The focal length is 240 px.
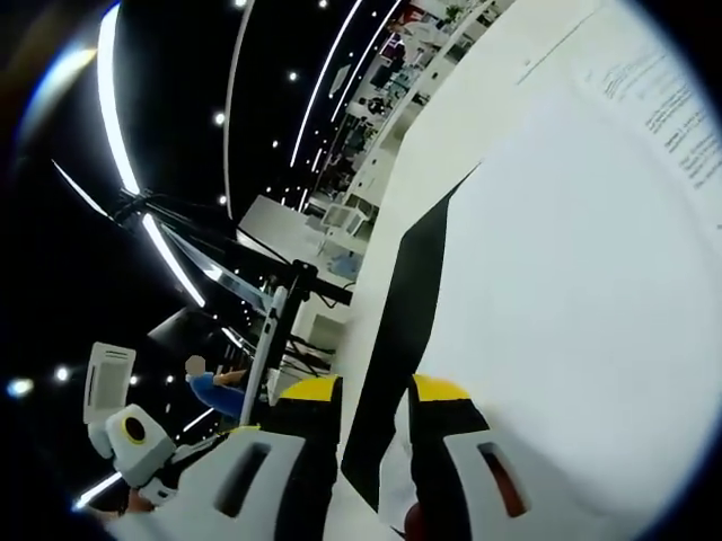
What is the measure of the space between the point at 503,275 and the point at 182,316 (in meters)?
1.778

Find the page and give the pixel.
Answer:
[587,283]

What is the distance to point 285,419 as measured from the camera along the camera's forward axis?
0.062m

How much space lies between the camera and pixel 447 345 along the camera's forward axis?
15.3 centimetres

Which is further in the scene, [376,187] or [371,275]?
[376,187]

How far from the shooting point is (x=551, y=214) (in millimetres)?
103

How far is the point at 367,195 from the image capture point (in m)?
2.695

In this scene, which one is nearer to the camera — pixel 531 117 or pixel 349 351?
pixel 531 117

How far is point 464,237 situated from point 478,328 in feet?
0.286

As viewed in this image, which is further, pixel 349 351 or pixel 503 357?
pixel 349 351

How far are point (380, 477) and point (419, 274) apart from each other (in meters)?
0.196

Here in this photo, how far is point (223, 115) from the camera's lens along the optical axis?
1.998m

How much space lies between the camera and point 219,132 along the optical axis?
7.749 feet

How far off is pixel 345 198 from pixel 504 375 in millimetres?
3191

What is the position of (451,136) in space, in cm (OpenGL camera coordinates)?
(13.2, 22.4, -32.0)

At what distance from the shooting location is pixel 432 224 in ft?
0.863

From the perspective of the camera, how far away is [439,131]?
0.401 metres

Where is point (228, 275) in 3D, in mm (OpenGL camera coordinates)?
(-217, 1, -321)
